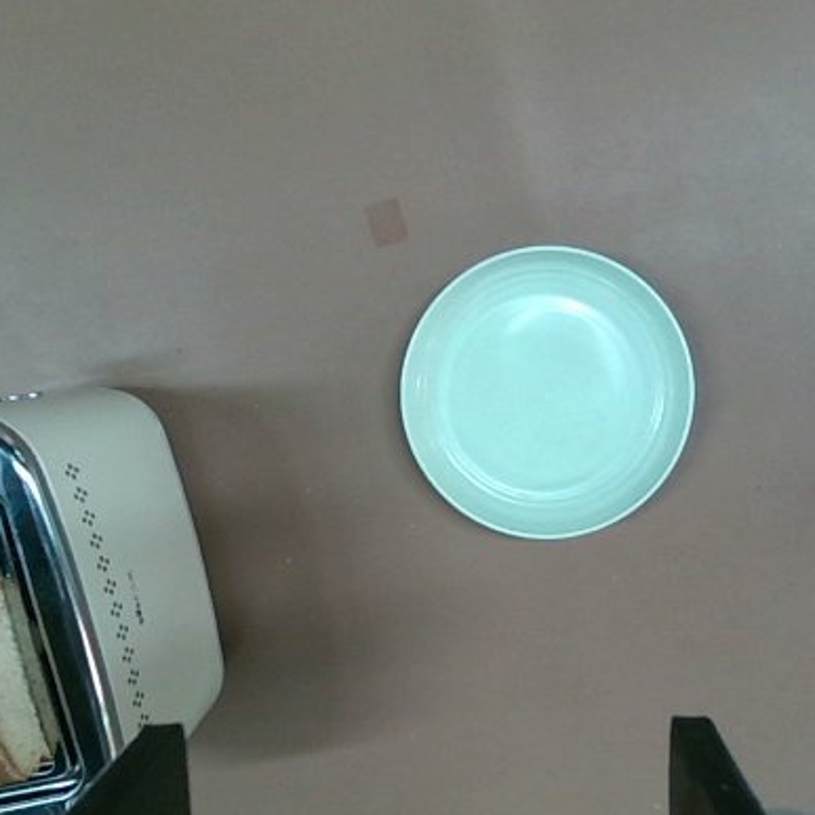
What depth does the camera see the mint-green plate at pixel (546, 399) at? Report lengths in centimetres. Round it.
57 cm

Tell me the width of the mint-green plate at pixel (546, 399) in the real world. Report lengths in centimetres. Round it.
20 cm

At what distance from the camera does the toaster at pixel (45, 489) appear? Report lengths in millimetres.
413 mm

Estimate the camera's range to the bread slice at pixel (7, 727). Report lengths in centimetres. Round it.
39 cm

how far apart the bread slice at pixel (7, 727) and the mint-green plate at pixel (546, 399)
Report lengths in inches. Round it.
14 in

